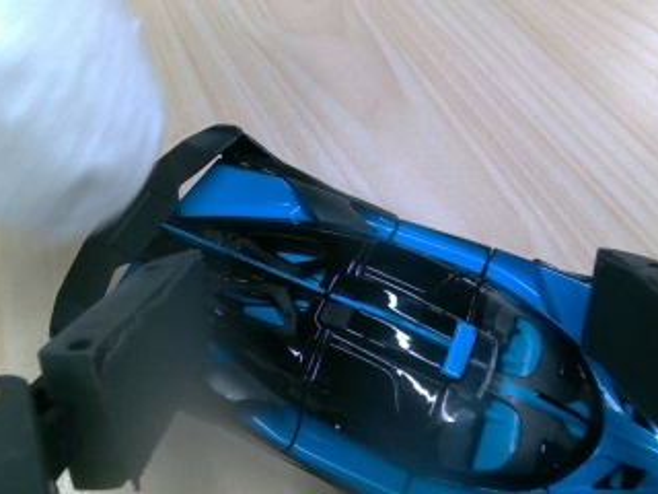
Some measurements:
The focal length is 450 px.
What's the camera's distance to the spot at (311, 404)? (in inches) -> about 3.5 inches
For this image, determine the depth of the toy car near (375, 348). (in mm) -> about 88 millimeters
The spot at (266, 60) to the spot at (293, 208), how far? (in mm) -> about 100 millimeters
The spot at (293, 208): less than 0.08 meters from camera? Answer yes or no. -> no
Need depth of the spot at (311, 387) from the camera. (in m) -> about 0.089 meters
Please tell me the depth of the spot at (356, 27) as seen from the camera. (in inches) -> about 7.6 inches
